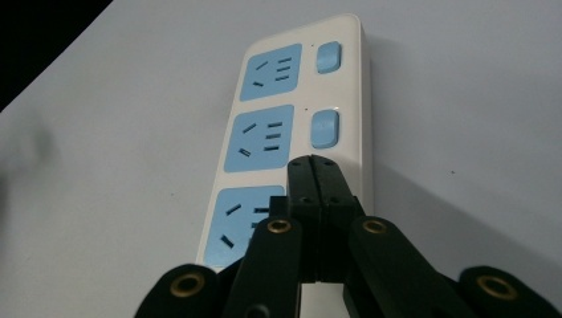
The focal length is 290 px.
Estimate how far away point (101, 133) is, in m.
0.272
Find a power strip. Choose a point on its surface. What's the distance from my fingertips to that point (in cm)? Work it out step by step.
Where the fingertips would meet: at (303, 175), depth ≈ 11.2 cm
Power strip: at (301, 111), depth ≈ 13.4 cm
Forward = object depth - fingertip depth = 13.4 - 11.2 = 2.2 cm
Right of the fingertips ≈ 0.1 cm
Down from the fingertips ≈ -2.8 cm
Total distance = √(forward² + right² + down²) = √(2.2² + 0.1² + (-2.8)²) = 3.6 cm
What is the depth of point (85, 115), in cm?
30.5
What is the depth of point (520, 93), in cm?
12.4
